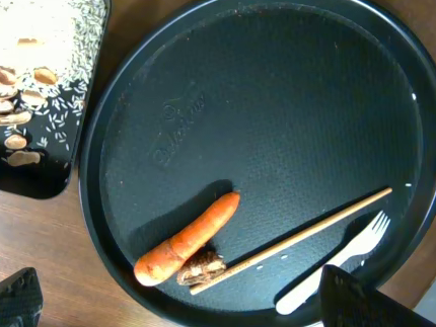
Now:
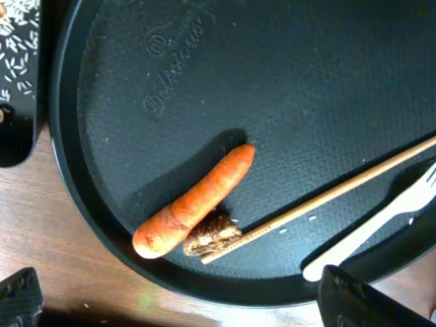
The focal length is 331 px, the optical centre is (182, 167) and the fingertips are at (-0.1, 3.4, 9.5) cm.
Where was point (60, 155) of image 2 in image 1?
[83, 192]
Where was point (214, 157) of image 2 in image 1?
[207, 201]
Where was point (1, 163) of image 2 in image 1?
[36, 196]
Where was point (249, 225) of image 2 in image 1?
[233, 260]
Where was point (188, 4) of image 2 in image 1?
[194, 85]
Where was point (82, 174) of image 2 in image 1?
[97, 210]
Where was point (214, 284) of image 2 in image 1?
[199, 315]
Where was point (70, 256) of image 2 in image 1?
[74, 284]
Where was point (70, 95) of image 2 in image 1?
[98, 145]
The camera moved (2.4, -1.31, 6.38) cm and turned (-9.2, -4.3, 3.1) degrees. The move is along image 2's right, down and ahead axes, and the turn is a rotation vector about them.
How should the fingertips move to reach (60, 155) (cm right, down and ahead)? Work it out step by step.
Match in image 1: (83, 192)
Lens distortion: small
Without the rotation = (83, 192) rotated by (9.2, 4.3, -3.1) degrees = (110, 143)
Shift in x = 110 - 60 = 50 px
Pixels from centre = 110 - 182 = -72 px
Depth = (focal length × move right - pixels from centre × move ahead) / shift = (331 × 2.4 - (-72) × 6.38) / 50 = (794.4 - (-459.36)) / 50 = 1253.76 / 50 = 25.1 cm
Right of the camera = (x - centre x) × depth / focal length = (60 - 182) × 25.1 / 331 = -9.3 cm
Down from the camera = (y - centre y) × depth / focal length = (155 - 167) × 25.1 / 331 = -0.9 cm
From the fingertips = (right, down, depth) - fingertips = (-9.3, -0.9, 25.1) - (-0.1, 3.4, 9.5) = (-9.2, -4.3, 15.6) cm
Between the fingers? no
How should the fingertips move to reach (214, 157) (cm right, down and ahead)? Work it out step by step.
Match in image 1: (207, 201)
Lens distortion: small
Without the rotation = (207, 201) rotated by (9.2, 4.3, -3.1) degrees = (232, 146)
Shift in x = 232 - 214 = 18 px
Pixels from centre = 232 - 182 = 50 px
Depth = (focal length × move right - pixels from centre × move ahead) / shift = (331 × 2.4 - 50 × 6.38) / 18 = (794.4 - 319) / 18 = 475.4 / 18 = 26.4 cm
Right of the camera = (x - centre x) × depth / focal length = (214 - 182) × 26.4 / 331 = 2.6 cm
Down from the camera = (y - centre y) × depth / focal length = (157 - 167) × 26.4 / 331 = -0.8 cm
From the fingertips = (right, down, depth) - fingertips = (2.6, -0.8, 26.4) - (-0.1, 3.4, 9.5) = (2.7, -4.2, 16.9) cm
Between the fingers? no
